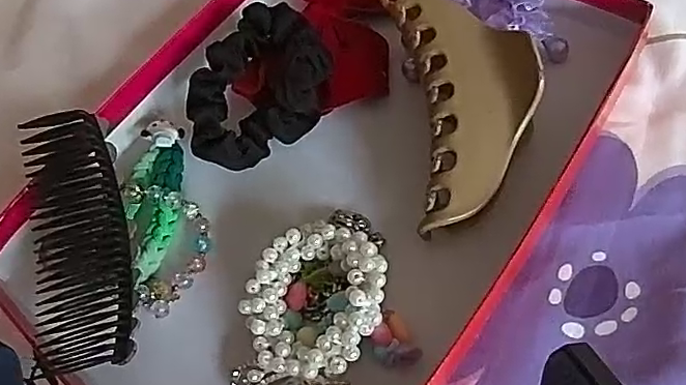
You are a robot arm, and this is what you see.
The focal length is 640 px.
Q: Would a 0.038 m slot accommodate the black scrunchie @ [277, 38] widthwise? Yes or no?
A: No.
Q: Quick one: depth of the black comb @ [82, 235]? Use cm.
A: 27.6 cm.
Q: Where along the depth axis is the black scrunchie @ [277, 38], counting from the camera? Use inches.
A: 12.0 in.
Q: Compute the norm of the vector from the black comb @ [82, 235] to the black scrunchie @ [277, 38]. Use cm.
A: I get 13.0 cm.
